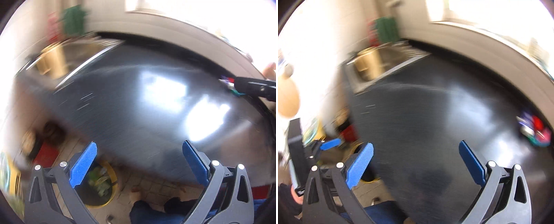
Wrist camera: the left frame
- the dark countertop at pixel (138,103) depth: 236 millimetres
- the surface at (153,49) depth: 421 millimetres
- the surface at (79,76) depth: 274 millimetres
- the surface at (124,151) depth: 176 millimetres
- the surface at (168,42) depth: 422 millimetres
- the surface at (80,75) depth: 278 millimetres
